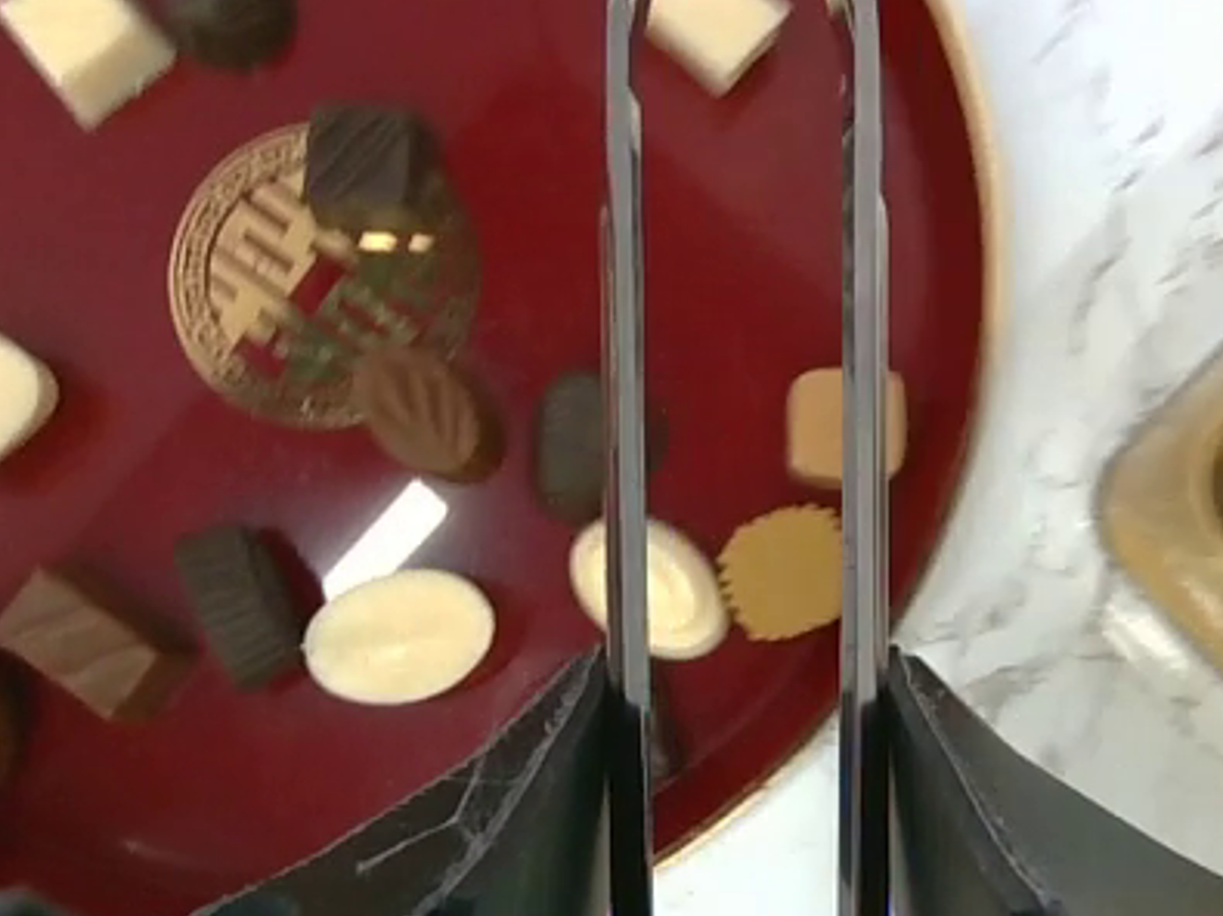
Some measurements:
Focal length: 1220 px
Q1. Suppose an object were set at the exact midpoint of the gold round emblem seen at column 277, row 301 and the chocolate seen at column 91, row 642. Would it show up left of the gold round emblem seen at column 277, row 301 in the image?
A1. yes

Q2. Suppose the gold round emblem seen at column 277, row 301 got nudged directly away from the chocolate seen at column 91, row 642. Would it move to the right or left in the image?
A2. right

